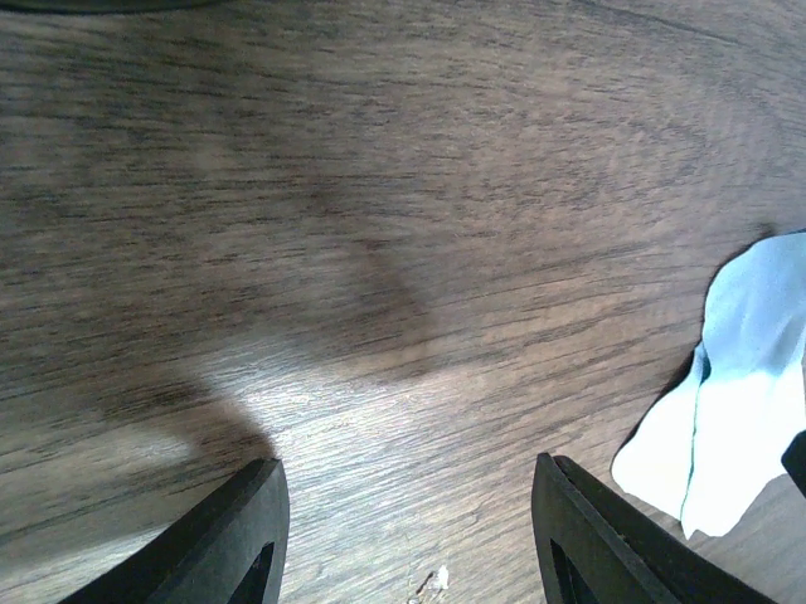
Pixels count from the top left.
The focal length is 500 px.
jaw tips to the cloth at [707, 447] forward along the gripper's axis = 8 cm
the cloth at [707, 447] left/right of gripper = Right
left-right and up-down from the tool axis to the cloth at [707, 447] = 11 cm to the right / 6 cm down
